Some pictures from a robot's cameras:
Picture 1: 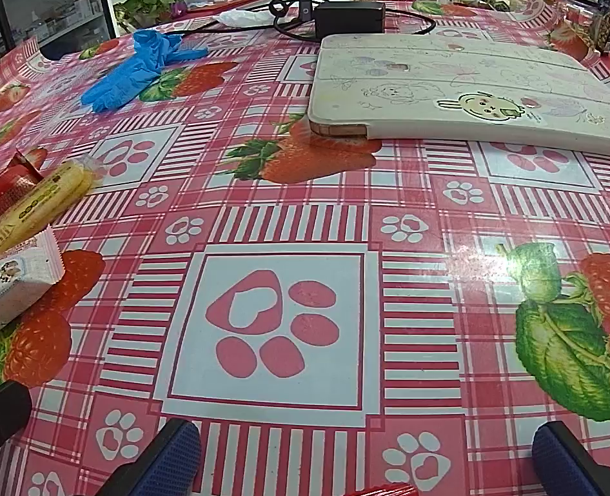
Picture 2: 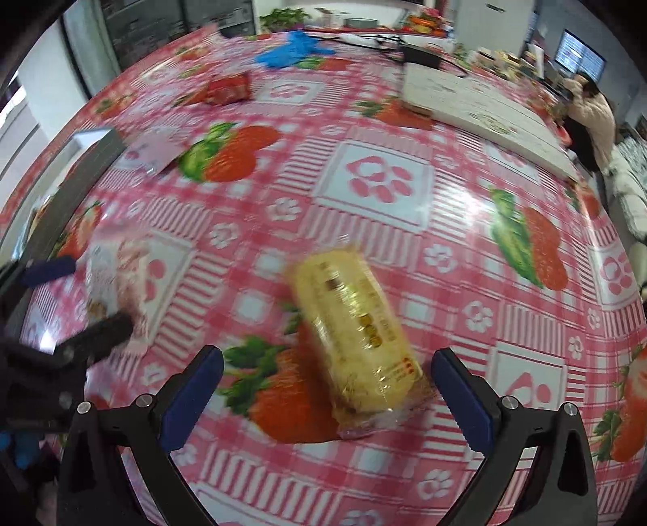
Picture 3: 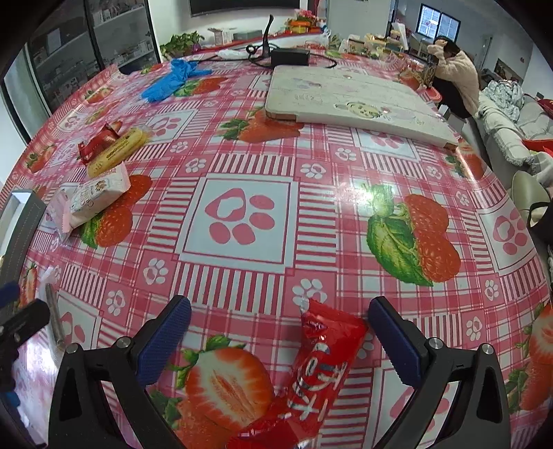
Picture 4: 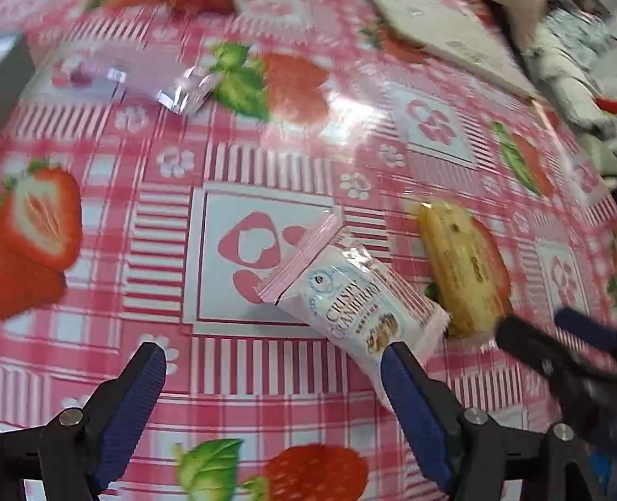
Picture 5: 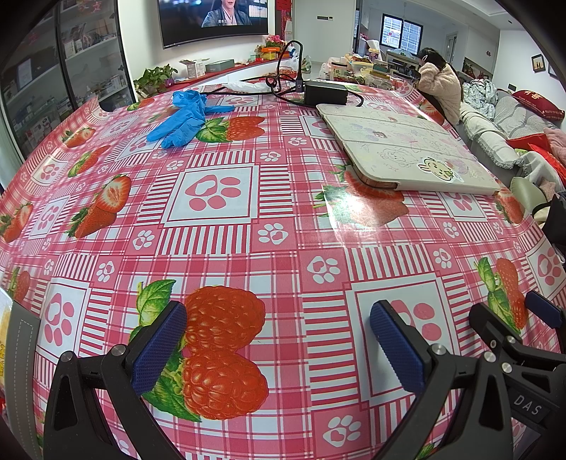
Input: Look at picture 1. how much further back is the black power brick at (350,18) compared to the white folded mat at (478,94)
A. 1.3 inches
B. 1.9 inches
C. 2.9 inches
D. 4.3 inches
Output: D.
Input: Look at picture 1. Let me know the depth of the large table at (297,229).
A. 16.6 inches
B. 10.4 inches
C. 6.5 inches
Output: C.
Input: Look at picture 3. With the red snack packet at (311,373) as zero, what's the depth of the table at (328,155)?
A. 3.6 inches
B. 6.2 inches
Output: A.
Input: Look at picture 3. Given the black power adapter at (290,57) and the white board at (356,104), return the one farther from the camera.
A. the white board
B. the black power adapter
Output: B.
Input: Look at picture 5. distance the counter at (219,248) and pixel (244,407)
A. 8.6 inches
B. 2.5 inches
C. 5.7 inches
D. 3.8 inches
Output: D.
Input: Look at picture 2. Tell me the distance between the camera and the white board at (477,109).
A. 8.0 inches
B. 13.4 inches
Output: A.
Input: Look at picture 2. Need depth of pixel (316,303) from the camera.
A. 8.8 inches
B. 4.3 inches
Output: B.
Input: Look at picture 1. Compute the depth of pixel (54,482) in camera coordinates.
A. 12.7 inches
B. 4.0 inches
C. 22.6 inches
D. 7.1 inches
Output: B.
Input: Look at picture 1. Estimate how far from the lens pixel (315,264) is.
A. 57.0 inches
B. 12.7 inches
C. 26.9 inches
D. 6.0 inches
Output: D.
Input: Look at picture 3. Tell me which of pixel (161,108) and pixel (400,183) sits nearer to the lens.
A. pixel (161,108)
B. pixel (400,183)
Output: B.
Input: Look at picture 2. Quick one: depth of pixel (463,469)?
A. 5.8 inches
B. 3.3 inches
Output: B.
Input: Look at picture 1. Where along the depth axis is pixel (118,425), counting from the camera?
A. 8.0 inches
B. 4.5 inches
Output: B.
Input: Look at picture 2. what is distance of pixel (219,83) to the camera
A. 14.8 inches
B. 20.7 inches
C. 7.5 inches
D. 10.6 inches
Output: C.
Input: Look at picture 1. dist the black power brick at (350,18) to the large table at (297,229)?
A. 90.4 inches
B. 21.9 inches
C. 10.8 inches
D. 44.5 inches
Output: C.
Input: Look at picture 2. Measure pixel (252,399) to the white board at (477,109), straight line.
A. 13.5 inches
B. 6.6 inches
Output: A.
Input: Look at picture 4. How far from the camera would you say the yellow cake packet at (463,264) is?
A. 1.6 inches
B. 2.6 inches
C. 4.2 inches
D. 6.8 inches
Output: D.
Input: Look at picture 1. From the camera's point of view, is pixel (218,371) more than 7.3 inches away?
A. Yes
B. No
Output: B.
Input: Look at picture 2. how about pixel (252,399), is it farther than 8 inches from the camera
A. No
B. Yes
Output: A.
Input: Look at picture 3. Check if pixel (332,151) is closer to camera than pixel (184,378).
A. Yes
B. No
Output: B.
